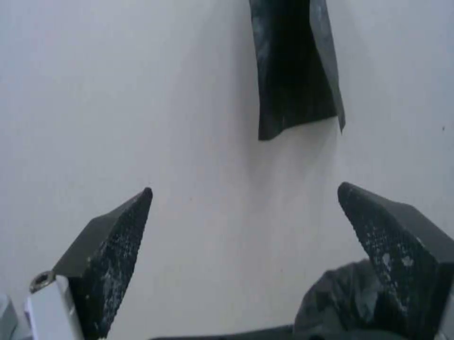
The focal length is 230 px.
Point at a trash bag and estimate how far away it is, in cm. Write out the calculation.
Pixel: (297, 64)
Endpoints: (258, 70), (336, 64)
Size in pixels = sqrt((336 - 258)^2 + (70 - 64)^2) = 78 px
True size ≈ 10.8 cm
Distance = focal length * true size / size in pixels = 230 * 10.8 / 78 = 31.8 cm
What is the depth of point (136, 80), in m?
0.359
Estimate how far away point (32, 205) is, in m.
0.394
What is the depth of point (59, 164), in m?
0.382
